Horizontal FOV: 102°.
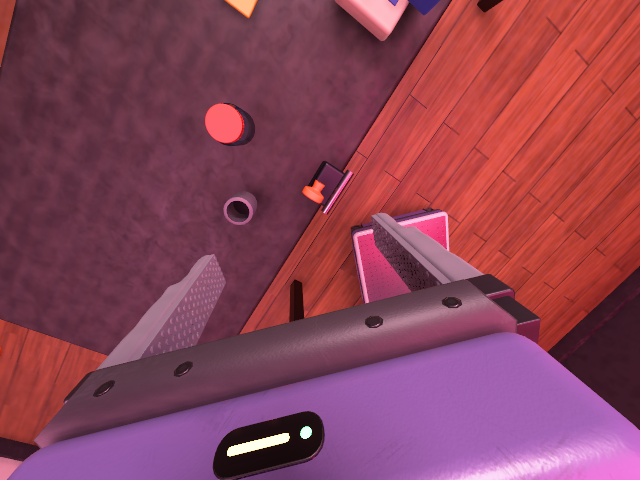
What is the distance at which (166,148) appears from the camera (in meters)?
0.589

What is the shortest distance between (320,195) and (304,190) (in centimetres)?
3.5

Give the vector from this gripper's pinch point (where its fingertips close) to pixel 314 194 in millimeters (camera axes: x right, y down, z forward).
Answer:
(5, -102, 357)

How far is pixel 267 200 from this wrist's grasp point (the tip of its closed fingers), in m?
0.492

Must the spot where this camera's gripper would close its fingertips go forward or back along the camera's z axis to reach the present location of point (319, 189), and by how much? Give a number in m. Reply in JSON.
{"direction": "forward", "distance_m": 0.369}

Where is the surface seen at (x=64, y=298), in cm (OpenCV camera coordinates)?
(-68.0, 15.6, 69.3)

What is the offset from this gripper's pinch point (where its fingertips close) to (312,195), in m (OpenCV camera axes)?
(0.001, -0.100, 0.358)

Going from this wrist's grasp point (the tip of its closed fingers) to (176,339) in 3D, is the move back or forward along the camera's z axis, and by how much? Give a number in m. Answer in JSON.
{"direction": "back", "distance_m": 0.070}

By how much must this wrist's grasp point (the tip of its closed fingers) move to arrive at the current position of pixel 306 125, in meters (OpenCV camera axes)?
(-0.015, -0.270, 0.414)

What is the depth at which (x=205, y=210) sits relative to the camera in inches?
25.41

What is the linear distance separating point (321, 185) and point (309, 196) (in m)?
0.035

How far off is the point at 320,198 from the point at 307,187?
1.42 inches

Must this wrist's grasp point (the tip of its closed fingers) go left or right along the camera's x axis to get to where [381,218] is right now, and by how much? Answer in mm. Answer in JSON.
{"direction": "right", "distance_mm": 56}

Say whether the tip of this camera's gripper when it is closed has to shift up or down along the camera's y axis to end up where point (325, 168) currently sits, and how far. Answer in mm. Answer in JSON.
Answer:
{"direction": "up", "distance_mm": 166}

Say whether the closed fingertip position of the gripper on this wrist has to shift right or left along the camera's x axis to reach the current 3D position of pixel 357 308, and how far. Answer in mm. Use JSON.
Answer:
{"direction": "right", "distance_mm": 27}

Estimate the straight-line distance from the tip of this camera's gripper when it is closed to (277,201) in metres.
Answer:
0.489

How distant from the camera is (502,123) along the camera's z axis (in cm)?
141.9

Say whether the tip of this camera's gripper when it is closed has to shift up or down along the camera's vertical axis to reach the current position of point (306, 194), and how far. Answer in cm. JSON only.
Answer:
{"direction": "up", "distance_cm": 10.2}

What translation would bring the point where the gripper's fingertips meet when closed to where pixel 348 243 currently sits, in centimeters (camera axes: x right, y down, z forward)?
(19.0, 1.4, 140.0)

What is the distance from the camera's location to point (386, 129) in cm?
137.5
